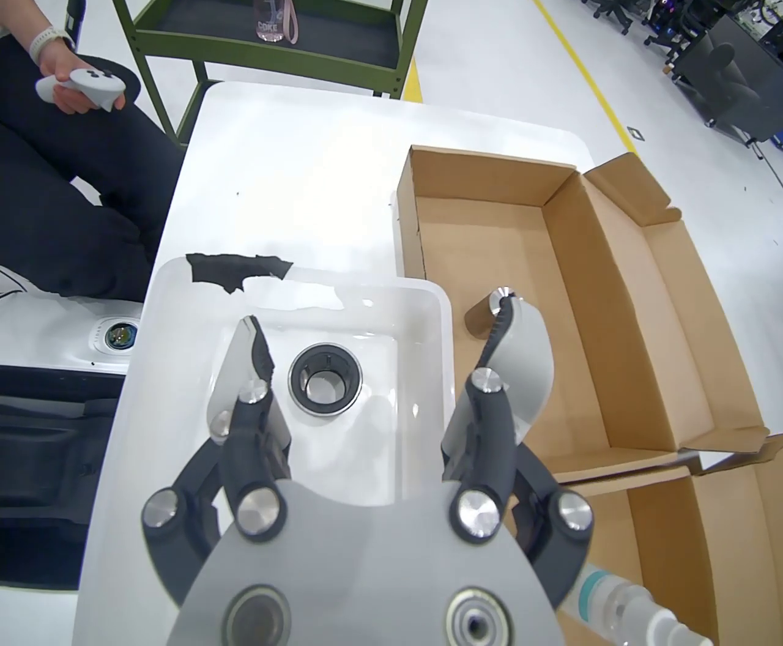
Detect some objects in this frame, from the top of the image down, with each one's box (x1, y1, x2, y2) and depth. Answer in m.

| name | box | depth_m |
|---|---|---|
| black office chair | [581, 0, 633, 35] | 2.425 |
| green metal cart | [113, 0, 426, 146] | 0.768 |
| clear plastic bottle | [254, 0, 285, 42] | 0.686 |
| pink water bottle | [254, 0, 298, 44] | 0.699 |
| cardboard box | [397, 147, 768, 482] | 0.254 |
| black tape | [186, 253, 292, 294] | 0.196 |
| white plastic sink | [78, 258, 454, 644] | 0.255 |
| brown cylindrical object | [464, 286, 514, 340] | 0.284 |

